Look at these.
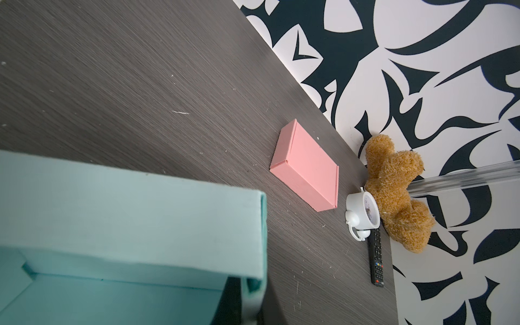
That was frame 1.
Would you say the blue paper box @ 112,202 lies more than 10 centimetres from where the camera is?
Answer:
nope
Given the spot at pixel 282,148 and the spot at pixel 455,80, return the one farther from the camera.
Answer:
the spot at pixel 455,80
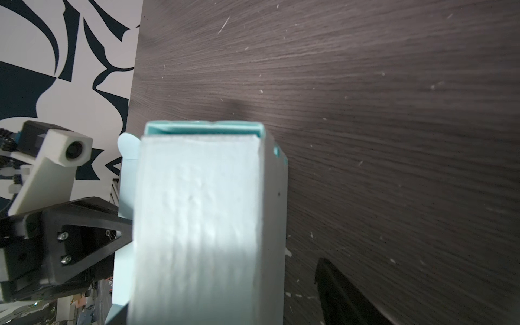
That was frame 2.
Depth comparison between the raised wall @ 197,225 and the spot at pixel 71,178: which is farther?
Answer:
the spot at pixel 71,178
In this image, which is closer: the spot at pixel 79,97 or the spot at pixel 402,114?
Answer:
the spot at pixel 402,114
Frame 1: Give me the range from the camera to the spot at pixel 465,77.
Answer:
44.2 centimetres
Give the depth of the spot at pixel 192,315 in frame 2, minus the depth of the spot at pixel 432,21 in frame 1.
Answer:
-33.9 centimetres
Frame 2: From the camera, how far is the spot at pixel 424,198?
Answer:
9.0 centimetres
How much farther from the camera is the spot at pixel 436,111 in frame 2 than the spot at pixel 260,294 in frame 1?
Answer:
2.9 centimetres
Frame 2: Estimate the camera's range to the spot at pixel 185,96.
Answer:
28.5 centimetres
